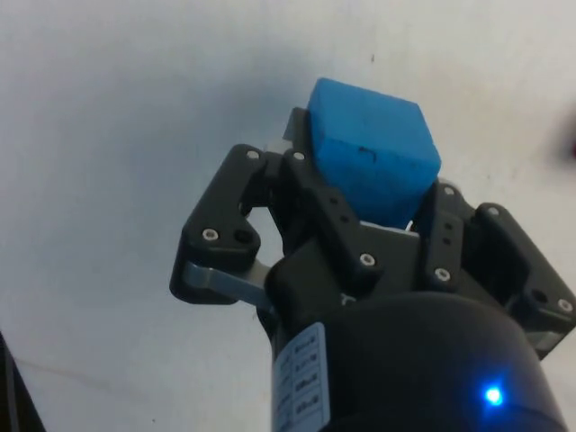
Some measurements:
So how far away from us is the surface at (128, 125) in this picture? [mm] -> 350 mm
Is the surface at (363, 30) in front of the surface at (466, 185), as seen from the camera? Answer yes or no. -> Yes
Estimate the camera's range to the surface at (537, 243). [mm] -> 424 mm
